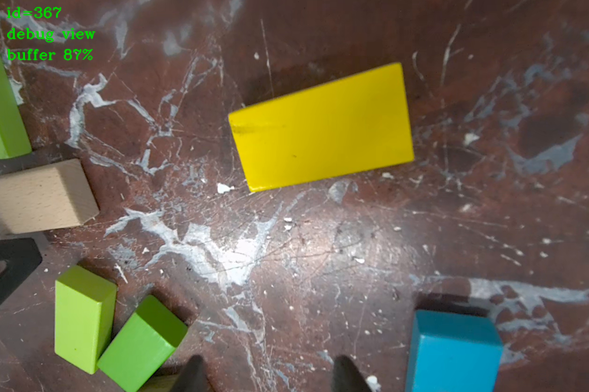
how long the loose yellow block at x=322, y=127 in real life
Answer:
0.060 meters
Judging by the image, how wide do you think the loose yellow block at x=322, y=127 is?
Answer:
0.030 meters
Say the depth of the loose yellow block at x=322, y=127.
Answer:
0.109 meters
